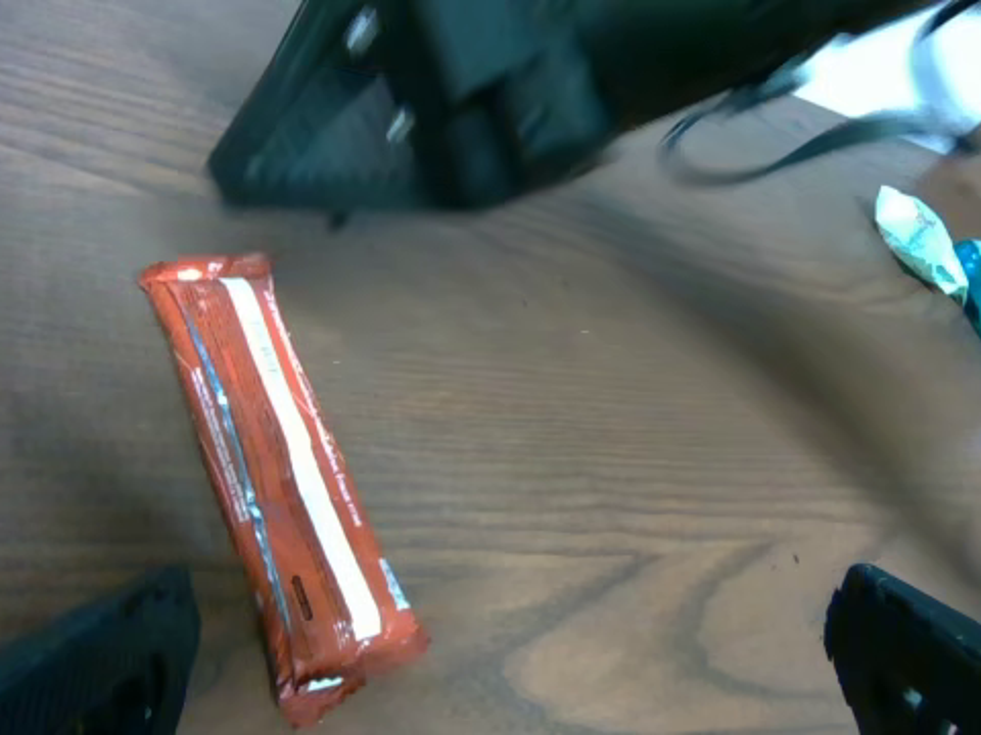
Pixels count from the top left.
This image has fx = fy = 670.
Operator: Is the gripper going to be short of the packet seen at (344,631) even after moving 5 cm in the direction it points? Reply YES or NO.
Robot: YES
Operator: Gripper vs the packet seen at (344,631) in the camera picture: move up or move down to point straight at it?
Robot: It's down.
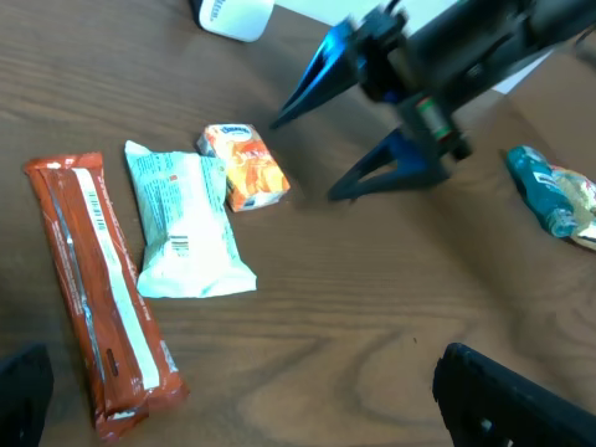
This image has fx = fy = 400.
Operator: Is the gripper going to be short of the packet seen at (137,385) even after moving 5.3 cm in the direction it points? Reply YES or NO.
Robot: YES
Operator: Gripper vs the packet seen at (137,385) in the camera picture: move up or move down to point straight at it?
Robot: It's down.
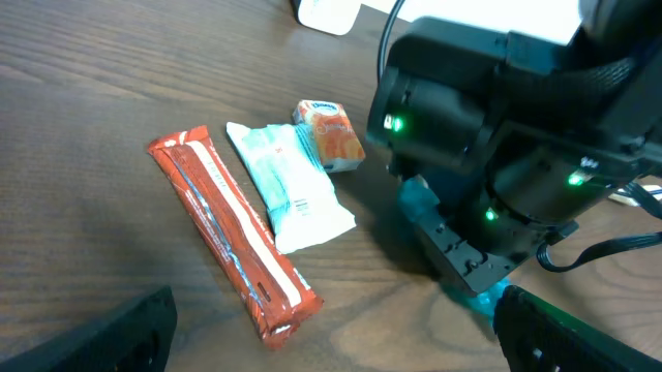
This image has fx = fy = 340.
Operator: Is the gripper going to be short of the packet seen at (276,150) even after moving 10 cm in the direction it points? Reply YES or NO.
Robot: YES
